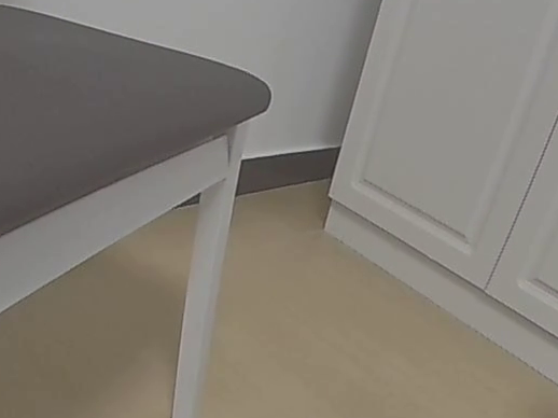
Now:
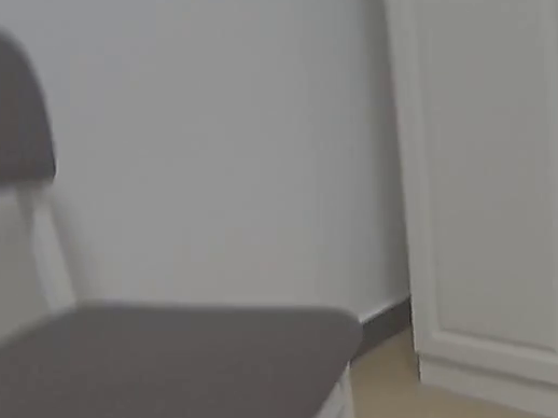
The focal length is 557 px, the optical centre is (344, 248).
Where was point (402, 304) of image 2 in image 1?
[332, 148]
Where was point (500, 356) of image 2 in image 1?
[410, 226]
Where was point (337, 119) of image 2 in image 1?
out of view
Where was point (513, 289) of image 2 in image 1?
[447, 163]
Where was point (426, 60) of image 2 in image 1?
out of view
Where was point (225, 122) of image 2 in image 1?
out of view
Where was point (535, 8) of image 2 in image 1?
out of view
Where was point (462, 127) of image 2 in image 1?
out of view
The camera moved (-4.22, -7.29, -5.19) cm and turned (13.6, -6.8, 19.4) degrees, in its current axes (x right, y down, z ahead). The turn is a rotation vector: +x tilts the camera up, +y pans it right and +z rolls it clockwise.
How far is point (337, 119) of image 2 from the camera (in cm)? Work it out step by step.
Same point in image 1: out of view, so can't triangulate
Estimated depth ≈ 126.7 cm
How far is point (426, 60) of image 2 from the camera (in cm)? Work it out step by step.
Same point in image 1: out of view, so can't triangulate
Estimated depth ≈ 102.7 cm
